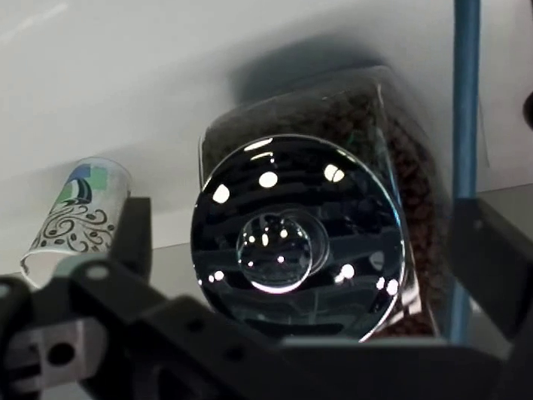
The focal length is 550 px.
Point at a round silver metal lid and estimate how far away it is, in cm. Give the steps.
Location: (295, 232)
Edge pixels: (191, 232), (403, 239)
Size in pixels = sqrt((403 - 191)**2 + (239 - 232)**2) = 212 px
Real size ~ 12.2 cm
Depth = focal length * real size / size in pixels = 550 * 12.2 / 212 = 31.7 cm
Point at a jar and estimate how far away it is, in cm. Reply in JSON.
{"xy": [321, 212], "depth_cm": 29.8}
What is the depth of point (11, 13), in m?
0.416
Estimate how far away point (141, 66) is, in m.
0.434
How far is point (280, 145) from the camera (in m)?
0.315
